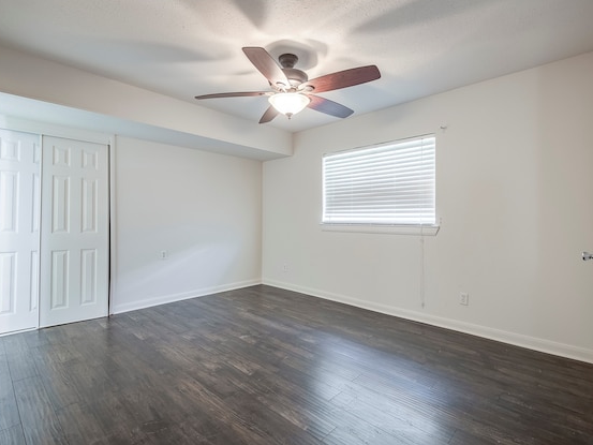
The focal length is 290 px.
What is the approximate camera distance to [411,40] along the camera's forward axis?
216cm

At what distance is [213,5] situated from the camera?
1.79m

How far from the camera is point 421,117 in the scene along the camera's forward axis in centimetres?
323

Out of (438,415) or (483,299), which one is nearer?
(438,415)

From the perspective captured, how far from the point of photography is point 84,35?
209 cm

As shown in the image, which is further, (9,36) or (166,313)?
(166,313)

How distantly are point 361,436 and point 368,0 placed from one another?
249 cm

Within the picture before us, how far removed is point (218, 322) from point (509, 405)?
260 cm

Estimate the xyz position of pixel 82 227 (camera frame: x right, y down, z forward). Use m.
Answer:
(-2.46, 0.06, 3.31)

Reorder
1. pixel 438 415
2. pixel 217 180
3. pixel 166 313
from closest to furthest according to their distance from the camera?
pixel 438 415
pixel 166 313
pixel 217 180

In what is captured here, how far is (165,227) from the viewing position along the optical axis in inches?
157

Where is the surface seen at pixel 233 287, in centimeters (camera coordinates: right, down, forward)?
(-103, 106, 471)

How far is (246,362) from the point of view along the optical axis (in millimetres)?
2328

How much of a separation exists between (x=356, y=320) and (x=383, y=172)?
1.79m

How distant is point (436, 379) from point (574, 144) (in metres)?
2.18

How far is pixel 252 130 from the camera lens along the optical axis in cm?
402

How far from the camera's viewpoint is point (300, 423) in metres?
1.66

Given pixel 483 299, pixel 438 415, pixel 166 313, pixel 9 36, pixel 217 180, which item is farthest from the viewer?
pixel 217 180

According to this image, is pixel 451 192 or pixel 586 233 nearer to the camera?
pixel 586 233

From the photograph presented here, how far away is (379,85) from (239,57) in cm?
140

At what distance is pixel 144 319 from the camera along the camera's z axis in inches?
131

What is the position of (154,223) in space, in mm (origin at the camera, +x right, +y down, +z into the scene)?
(-1899, 11, 3875)

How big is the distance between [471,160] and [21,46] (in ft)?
13.1
